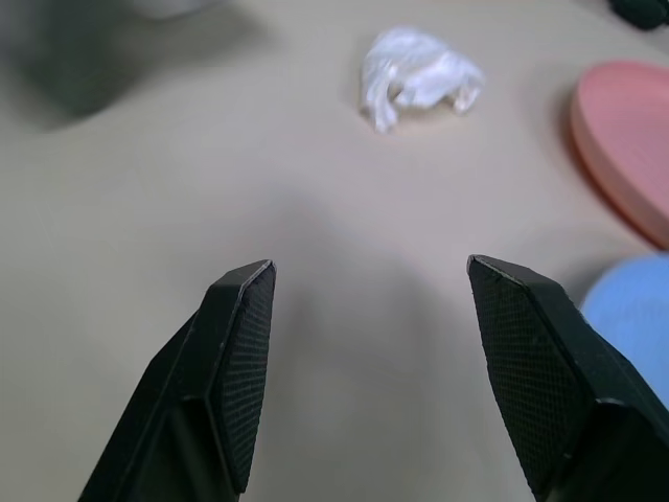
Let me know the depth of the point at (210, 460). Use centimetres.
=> 6.3 cm.
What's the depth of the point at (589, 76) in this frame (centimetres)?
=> 29.3 cm.
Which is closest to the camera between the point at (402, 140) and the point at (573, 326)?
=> The point at (573, 326).
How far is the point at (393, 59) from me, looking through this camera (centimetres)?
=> 23.5 cm.
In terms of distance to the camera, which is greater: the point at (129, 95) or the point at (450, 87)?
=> The point at (450, 87).
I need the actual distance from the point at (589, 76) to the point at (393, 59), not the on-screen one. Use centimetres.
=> 16.0 cm.
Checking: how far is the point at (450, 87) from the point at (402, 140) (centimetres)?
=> 4.3 cm.
